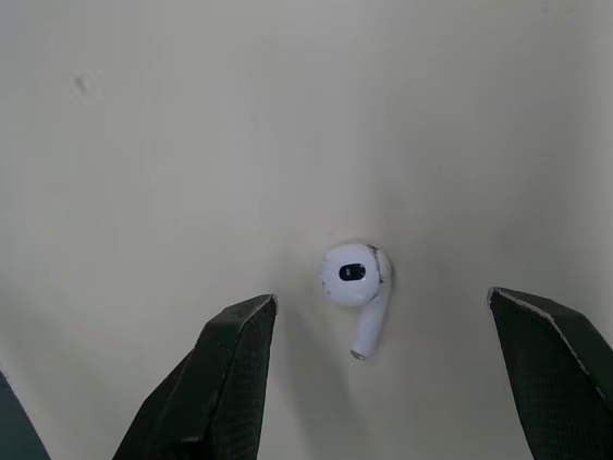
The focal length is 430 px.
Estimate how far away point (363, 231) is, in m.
0.103
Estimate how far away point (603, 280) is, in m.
0.105
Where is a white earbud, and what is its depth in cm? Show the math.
Pixel: (356, 276)
Endpoints: (357, 244), (357, 358)
Size in pixels = 358 - 244 = 114 px
Physical size ~ 3.0 cm
Depth = focal length * physical size / size in pixels = 430 * 3.0 / 114 = 11.3 cm
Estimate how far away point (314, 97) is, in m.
0.097
